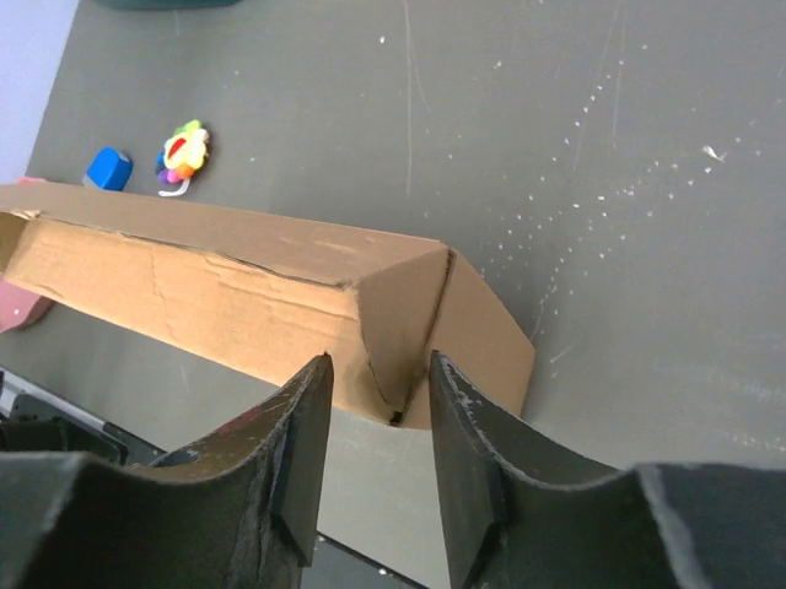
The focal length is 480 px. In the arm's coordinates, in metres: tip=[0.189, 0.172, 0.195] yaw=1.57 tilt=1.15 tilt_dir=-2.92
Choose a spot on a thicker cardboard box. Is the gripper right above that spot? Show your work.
Thicker cardboard box: pixel (252, 291)
Where the gripper would land: (380, 363)
Gap right in the picture ~ -0.054 m
Gap up in the picture ~ 0.029 m
Picture right, in the arm's axes = (cos(yaw), sin(yaw)) = (cos(1.57), sin(1.57)) = (0.001, 1.000)
Picture up, in the arm's axes = (-sin(yaw), cos(yaw)) = (-1.000, 0.001)
Move = gap right * picture right + gap up * picture up = -0.054 * (0.001, 1.000) + 0.029 * (-1.000, 0.001) = (-0.029, -0.054) m
New position = tip + move = (0.189, 0.172) + (-0.029, -0.054) = (0.160, 0.118) m
Length of the move = sqrt((-0.029)**2 + (-0.054)**2) = 0.061 m
Lined up (within 0.02 m)? 0.061 >= 0.02, so no
